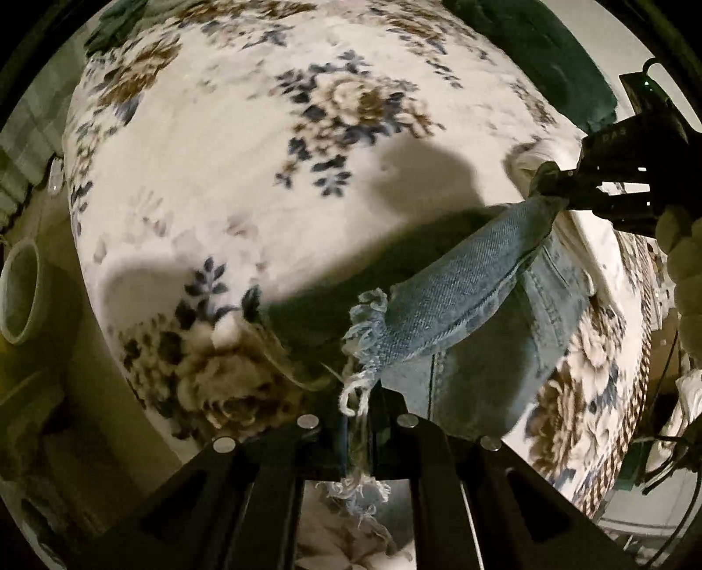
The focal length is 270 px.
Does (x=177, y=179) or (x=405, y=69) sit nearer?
(x=177, y=179)

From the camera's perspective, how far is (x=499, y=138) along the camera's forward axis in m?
0.32

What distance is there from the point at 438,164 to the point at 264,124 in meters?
0.20

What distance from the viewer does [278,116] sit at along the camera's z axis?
22.7 centimetres

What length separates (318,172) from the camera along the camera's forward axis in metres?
0.23

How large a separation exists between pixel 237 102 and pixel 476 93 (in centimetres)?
41.3

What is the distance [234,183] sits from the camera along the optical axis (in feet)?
0.67

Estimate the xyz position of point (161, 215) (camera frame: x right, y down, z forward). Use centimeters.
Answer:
(-16.3, -7.0, 18.1)

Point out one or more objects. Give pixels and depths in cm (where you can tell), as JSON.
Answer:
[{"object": "dark green cushion", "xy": [539, 52]}, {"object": "pale round container", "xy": [19, 298]}, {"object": "floral bedspread", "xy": [228, 145], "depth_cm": 20.8}, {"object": "light-blue denim pants", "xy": [461, 298]}]

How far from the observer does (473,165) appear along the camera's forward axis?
0.941 feet

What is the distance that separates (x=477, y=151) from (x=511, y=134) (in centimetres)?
15.3

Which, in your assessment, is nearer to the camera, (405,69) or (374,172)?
(374,172)

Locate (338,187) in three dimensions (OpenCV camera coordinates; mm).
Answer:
(-12, -99, 229)

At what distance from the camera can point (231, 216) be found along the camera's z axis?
0.20 meters

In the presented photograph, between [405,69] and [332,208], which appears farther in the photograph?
[405,69]

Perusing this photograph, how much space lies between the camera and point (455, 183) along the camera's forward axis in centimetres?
27.0

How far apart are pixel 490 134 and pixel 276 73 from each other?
1.046 ft

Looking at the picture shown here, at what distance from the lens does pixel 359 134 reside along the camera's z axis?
0.814ft
